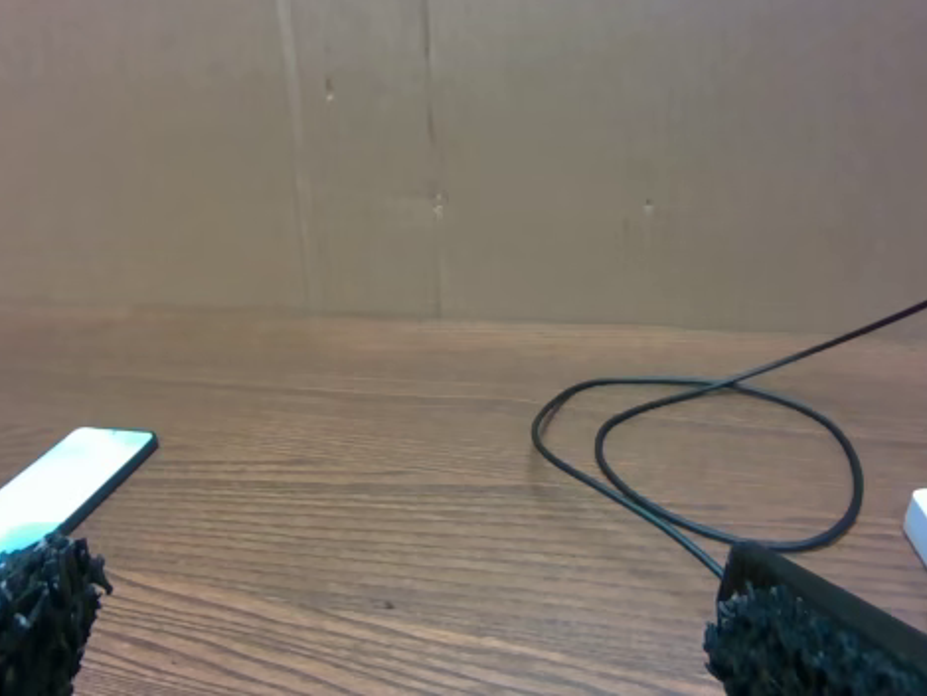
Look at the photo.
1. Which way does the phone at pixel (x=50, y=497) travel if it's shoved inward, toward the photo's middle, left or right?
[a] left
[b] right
[b]
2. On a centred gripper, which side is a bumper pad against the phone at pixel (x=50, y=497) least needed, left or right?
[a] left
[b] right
[b]
